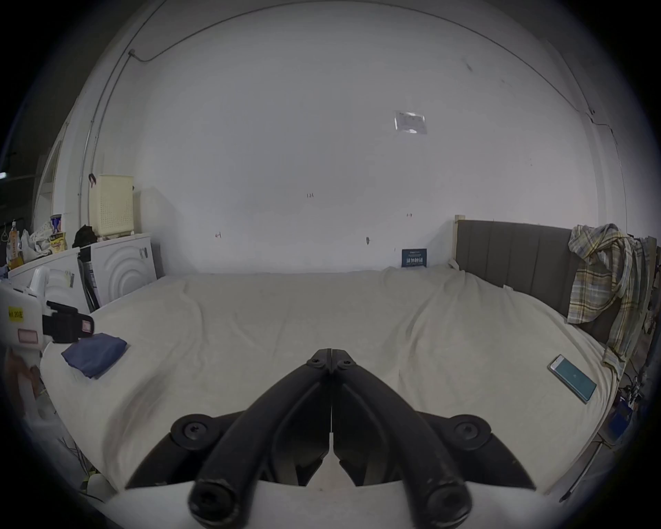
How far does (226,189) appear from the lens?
1109 mm

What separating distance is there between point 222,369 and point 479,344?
604 millimetres

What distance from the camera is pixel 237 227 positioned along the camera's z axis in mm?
1162

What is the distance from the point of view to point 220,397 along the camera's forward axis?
0.271m

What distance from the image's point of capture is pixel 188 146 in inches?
40.56

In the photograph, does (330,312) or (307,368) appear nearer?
(307,368)

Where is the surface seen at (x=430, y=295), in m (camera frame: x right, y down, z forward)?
(0.380, 0.116, 0.671)

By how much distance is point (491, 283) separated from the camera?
72.2cm

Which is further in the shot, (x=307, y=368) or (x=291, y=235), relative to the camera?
(x=291, y=235)

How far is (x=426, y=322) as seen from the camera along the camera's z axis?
1.622 ft

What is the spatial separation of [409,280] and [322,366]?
886 millimetres

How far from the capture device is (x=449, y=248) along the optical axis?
1.158 m

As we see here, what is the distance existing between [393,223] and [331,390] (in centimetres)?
116.7

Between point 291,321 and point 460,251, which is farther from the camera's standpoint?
point 460,251

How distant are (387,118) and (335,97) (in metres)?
0.363

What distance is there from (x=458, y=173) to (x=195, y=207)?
1835 millimetres

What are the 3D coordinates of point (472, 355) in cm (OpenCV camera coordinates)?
(32.5, 20.7, 33.7)

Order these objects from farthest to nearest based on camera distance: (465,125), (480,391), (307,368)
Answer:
(465,125) > (480,391) > (307,368)

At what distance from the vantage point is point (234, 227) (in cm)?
116.2

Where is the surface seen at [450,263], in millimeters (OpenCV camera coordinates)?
(763, -8, 1090)

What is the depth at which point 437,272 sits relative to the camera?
0.964 metres

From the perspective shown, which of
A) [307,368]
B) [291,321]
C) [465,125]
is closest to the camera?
[307,368]

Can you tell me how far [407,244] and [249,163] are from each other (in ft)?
3.711
